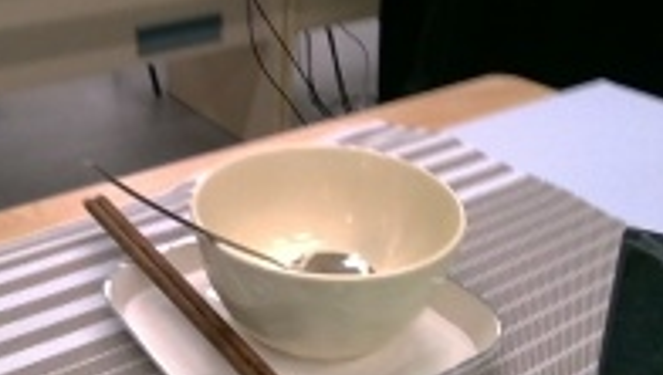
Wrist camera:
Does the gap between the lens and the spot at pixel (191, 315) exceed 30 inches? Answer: No
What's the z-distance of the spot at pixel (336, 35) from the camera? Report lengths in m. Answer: 1.934 metres
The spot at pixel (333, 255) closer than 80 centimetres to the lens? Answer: Yes
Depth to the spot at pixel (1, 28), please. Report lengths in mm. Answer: 1306 millimetres
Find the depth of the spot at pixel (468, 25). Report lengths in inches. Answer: 62.3 inches
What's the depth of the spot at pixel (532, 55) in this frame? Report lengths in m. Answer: 1.659 metres
